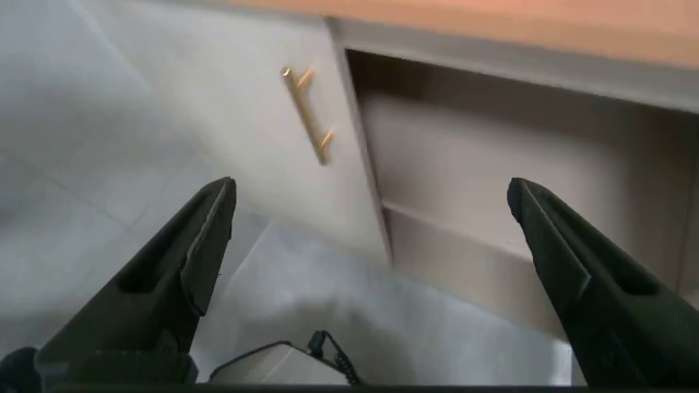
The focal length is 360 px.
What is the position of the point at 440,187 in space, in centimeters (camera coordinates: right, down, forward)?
(15.1, -1.3, 59.0)

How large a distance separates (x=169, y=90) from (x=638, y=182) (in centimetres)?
73.8

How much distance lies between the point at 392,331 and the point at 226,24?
2.490ft

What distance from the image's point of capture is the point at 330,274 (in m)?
0.990

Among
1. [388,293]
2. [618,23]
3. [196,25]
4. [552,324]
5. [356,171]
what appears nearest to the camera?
[618,23]

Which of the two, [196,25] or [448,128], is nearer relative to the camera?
[196,25]

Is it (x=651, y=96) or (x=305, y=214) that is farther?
(x=305, y=214)

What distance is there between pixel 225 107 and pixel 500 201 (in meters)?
0.445

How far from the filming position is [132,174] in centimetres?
67.7

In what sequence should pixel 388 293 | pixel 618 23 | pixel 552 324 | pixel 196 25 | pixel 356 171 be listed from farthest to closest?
pixel 388 293, pixel 552 324, pixel 356 171, pixel 196 25, pixel 618 23

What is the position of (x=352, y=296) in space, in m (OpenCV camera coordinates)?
(0.010, 0.268, 0.946)

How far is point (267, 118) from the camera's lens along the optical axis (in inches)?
20.10

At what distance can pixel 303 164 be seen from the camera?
0.584 m

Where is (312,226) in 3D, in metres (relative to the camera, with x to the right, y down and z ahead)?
(-0.087, 0.076, 0.874)

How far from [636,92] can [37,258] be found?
0.807 m

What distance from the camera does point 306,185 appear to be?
2.151 feet

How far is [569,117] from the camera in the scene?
59.3cm

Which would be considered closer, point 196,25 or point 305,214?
point 196,25

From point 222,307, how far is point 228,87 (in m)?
0.734

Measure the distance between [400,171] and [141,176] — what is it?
0.498 meters

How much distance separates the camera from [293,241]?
1.065 metres

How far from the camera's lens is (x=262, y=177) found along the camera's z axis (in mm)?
735

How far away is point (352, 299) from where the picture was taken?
0.942 m
